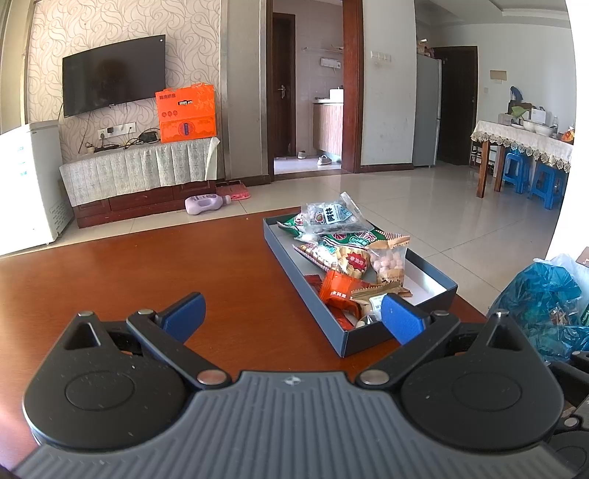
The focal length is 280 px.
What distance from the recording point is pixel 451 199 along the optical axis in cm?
218.3

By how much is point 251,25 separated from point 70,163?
1837 mm

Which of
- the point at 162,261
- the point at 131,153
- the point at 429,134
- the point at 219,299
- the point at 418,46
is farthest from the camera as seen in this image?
the point at 429,134

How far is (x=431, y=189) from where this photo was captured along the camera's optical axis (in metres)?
2.421

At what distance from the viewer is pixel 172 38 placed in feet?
5.538

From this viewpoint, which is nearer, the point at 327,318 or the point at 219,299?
the point at 327,318

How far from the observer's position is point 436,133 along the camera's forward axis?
315.3cm

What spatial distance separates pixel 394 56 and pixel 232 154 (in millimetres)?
2110

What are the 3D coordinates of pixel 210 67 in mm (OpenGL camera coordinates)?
(-704, 1384, -1939)

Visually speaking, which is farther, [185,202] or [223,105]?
[223,105]

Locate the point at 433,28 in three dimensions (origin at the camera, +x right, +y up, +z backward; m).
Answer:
(2.569, 3.734, -3.491)

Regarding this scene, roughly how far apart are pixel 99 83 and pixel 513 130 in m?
3.494

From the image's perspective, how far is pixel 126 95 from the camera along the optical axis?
66.75 inches

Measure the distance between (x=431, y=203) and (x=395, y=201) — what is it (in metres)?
0.332

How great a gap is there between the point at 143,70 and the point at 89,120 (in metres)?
0.630

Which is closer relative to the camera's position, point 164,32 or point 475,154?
point 164,32

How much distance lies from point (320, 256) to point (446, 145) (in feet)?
15.017

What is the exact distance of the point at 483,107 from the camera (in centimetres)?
322.1

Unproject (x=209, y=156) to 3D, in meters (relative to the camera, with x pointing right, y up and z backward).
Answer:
(-0.597, 0.527, -1.825)

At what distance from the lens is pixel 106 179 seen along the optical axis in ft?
5.291

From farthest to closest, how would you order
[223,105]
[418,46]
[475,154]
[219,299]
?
[475,154], [418,46], [223,105], [219,299]

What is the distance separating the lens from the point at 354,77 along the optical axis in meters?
2.464

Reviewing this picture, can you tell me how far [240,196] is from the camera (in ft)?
6.881
